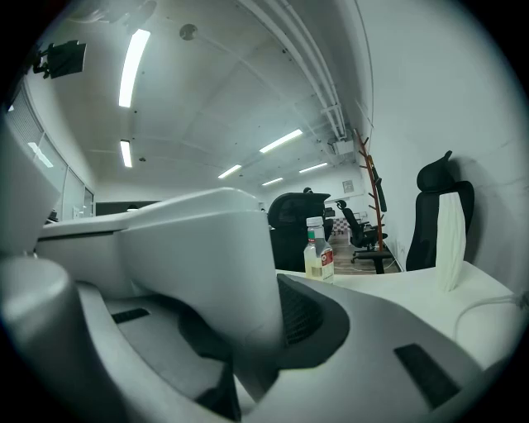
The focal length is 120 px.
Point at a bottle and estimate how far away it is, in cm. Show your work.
Location: (319, 253)
Endpoints: (304, 250), (332, 248)
Apparent size = √((332 - 304)² + (250 - 248)²) = 28 px
Real size ≈ 6.6 cm
Distance from the camera = focal length × real size / apparent size = 120 × 6.6 / 28 = 28.3 cm
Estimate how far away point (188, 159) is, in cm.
405.4
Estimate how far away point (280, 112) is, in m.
2.74
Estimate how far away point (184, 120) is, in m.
2.42
